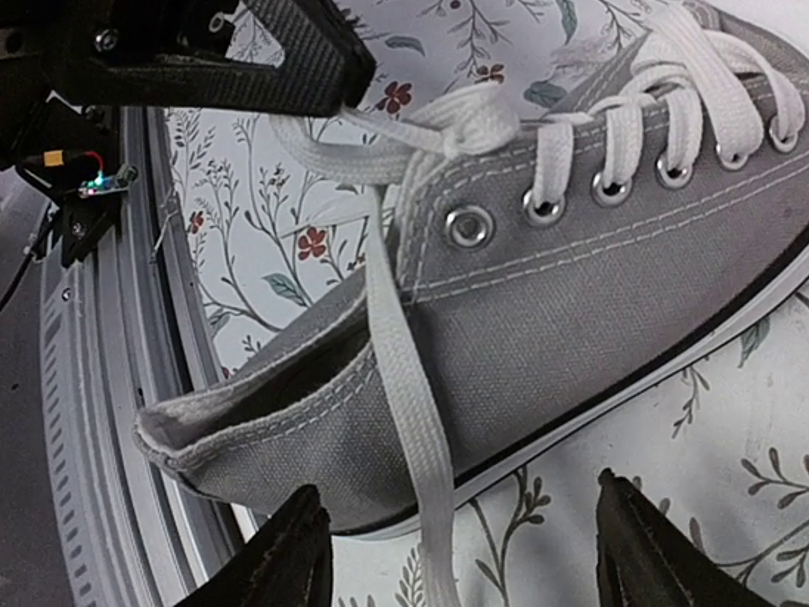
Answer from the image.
Per the end effector's camera, does it need to go up or down to point at the grey canvas sneaker at (x=570, y=256)?
Options: down | up
Answer: up
Work out how far left or right the grey canvas sneaker at (x=570, y=256) is from the claw.
Options: right: 2.3 cm | left: 2.3 cm
Answer: right: 2.3 cm
Guess how far the grey canvas sneaker at (x=570, y=256) is from the lens.
Options: 15.5 cm | 10.5 cm
Answer: 10.5 cm
